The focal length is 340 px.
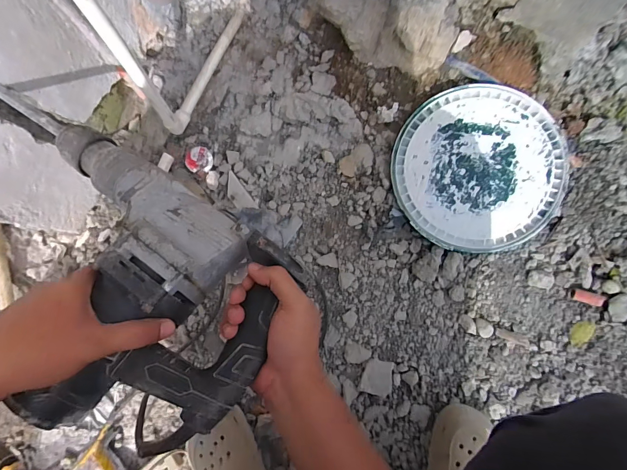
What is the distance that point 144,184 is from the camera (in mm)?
365

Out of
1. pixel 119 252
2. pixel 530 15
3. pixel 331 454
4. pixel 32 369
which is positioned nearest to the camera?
pixel 32 369

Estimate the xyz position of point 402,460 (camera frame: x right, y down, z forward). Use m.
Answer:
(0.153, 0.388, 0.592)

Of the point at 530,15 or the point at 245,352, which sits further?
the point at 530,15

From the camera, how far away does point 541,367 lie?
23.64 inches

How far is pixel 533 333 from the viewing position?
615 millimetres

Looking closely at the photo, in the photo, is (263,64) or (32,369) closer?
(32,369)

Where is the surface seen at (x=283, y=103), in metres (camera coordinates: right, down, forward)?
(-0.060, -0.260, 0.680)

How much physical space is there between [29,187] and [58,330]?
40.8 cm

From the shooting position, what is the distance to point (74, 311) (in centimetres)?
27.7

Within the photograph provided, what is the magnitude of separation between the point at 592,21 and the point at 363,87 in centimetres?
37.0

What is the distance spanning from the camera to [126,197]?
356 millimetres

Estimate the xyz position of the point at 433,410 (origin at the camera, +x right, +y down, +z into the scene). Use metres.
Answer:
(0.212, 0.311, 0.606)

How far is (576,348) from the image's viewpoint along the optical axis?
59.6 centimetres

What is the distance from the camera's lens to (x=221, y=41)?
2.170ft

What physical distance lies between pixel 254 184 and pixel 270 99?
0.173 metres

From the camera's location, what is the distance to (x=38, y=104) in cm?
49.9

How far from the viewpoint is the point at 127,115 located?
68.1 cm

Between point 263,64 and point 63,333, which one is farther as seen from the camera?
point 263,64

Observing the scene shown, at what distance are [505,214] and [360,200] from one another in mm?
260

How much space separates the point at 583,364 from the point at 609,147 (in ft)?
1.277

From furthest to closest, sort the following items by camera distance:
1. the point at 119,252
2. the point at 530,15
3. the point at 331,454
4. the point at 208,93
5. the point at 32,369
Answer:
the point at 208,93
the point at 530,15
the point at 119,252
the point at 331,454
the point at 32,369

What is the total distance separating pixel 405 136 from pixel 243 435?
0.605 metres
